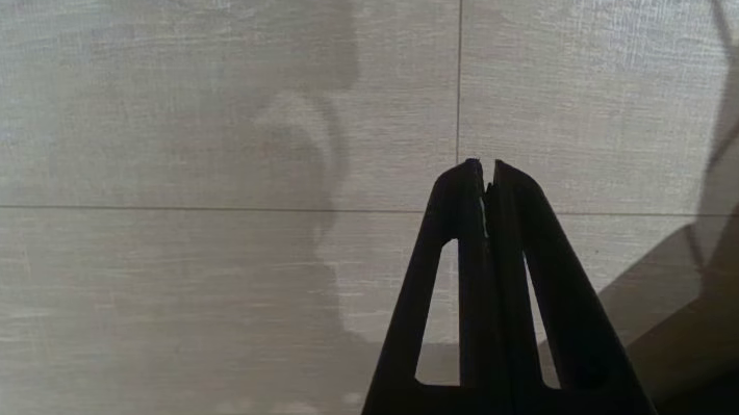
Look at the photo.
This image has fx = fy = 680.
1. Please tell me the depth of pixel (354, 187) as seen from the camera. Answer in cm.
46.2 cm.
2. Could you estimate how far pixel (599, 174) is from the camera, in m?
0.442 m.
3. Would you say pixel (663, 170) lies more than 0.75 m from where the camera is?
No.
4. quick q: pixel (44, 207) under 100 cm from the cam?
Yes.
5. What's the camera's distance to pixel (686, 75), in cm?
41.2 cm.
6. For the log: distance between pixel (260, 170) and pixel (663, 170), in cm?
27.0 cm.
